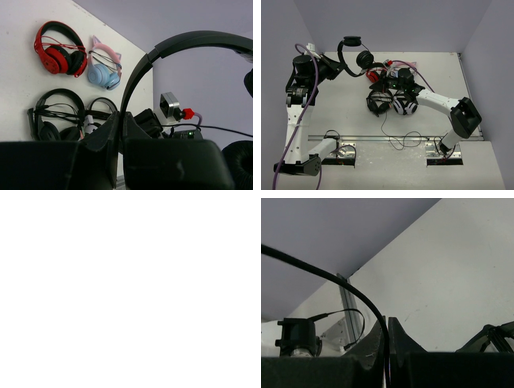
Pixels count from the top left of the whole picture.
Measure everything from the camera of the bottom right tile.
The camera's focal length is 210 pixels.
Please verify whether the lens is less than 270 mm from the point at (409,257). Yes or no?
No

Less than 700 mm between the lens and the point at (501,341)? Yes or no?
Yes

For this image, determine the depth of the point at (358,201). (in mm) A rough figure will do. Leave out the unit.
553

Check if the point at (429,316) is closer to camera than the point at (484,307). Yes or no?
No

